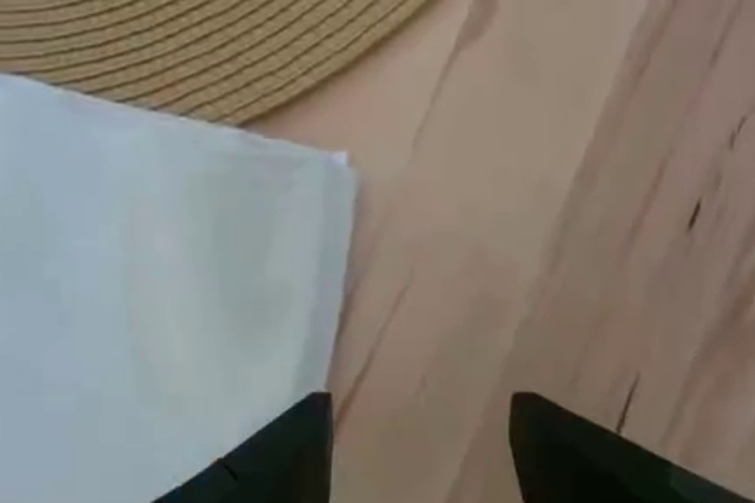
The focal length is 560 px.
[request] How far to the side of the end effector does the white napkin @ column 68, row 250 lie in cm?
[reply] Left by 9.8 cm.
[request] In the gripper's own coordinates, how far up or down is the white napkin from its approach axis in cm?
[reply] Up by 1.6 cm.
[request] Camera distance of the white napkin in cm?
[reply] Approx. 17.1 cm.
